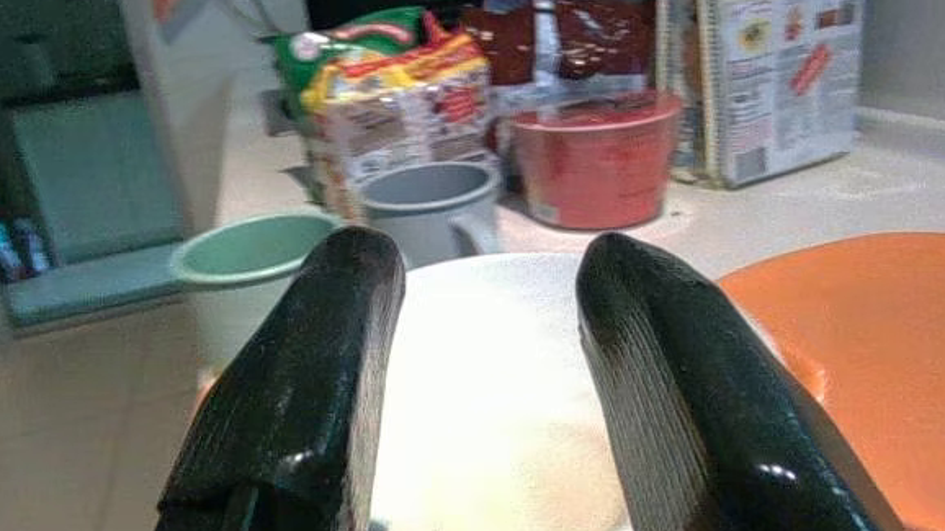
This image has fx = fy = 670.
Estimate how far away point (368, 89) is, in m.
0.516
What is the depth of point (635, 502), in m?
0.082
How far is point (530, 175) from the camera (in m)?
0.500
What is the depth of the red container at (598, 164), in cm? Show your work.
True size ≈ 10.7 cm
Opposite edges: (523, 177), (670, 153)
Size in the image = √((670 − 523)² + (177 − 153)²) = 149 px
Depth = focal length × true size ÷ size in the image = 670 × 10.7 ÷ 149 = 48.1 cm
